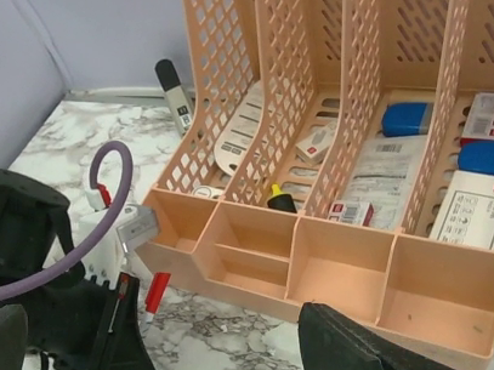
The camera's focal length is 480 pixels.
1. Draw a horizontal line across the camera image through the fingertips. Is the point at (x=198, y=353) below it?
yes
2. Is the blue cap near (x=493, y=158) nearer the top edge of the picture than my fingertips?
yes
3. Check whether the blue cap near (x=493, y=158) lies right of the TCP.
yes
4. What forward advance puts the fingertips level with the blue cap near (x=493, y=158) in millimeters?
274 mm
